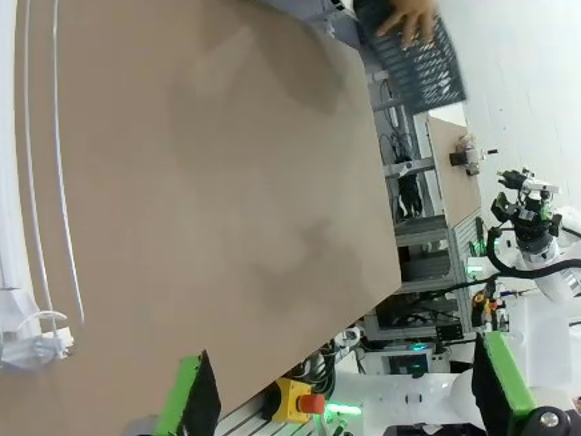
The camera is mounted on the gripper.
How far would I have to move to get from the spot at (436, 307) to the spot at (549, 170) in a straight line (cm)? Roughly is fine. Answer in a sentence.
The distance from the spot at (436, 307) to the spot at (549, 170) is 184 cm.
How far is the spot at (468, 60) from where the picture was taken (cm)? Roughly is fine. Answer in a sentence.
Measured from the camera, the spot at (468, 60) is 386 cm away.
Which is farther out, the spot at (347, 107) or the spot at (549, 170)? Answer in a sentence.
Comparing the spot at (347, 107) with the spot at (549, 170), the object at greater depth is the spot at (549, 170).
